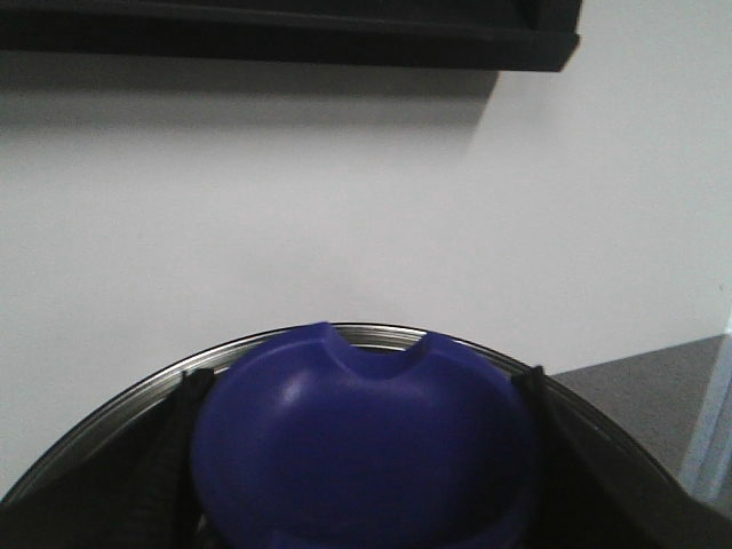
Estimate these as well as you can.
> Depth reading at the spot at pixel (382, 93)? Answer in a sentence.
Seen from the camera, the spot at pixel (382, 93) lies at a depth of 0.402 m.
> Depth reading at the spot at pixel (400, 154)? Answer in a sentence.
Seen from the camera, the spot at pixel (400, 154) lies at a depth of 0.425 m.
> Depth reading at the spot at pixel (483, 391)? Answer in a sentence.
Seen from the camera, the spot at pixel (483, 391) lies at a depth of 0.103 m.
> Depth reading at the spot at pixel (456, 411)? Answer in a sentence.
Seen from the camera, the spot at pixel (456, 411) lies at a depth of 0.104 m.
